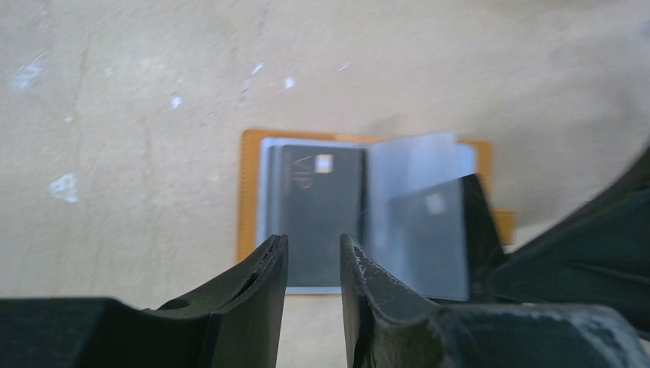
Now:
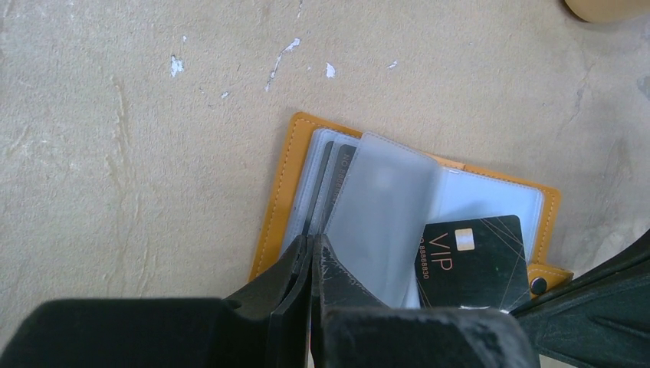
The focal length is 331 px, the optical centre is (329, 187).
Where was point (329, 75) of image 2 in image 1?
[288, 86]
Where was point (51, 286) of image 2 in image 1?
[117, 255]
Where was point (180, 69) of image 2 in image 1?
[179, 102]
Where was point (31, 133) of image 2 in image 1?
[97, 159]
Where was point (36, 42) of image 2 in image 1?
[94, 102]
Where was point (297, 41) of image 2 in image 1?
[260, 65]
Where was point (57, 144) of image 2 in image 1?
[111, 164]
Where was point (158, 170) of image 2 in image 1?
[172, 174]
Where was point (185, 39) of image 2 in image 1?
[179, 81]
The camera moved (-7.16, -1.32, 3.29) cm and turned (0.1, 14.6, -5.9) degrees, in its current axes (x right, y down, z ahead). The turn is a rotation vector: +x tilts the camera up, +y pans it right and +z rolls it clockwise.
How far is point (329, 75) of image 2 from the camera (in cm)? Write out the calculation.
Match in image 1: (288, 86)
Lens distortion: small
Without the rotation = (288, 86) rotated by (-0.1, -14.6, 5.9) degrees = (209, 72)
Disparity in x = 209 - 329 = -120 px
Pixels from centre = 209 - 329 = -120 px
Depth = (focal length * move right - pixels from centre * move ahead) / disparity = (331 * (-7.16) - (-120) * 3.29) / (-120) = (-2369.96 - (-394.8)) / (-120) = -1975.16 / (-120) = 16.5 cm
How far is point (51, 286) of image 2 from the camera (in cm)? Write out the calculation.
Match in image 1: (117, 255)
Lens distortion: small
Without the rotation = (117, 255) rotated by (-0.1, -14.6, 5.9) degrees = (-37, 240)
Disparity in x = -37 - 51 = -88 px
Pixels from centre = -37 - 329 = -366 px
Depth = (focal length * move right - pixels from centre * move ahead) / disparity = (331 * (-7.16) - (-366) * 3.29) / (-88) = (-2369.96 - (-1204.14)) / (-88) = -1165.82 / (-88) = 13.2 cm
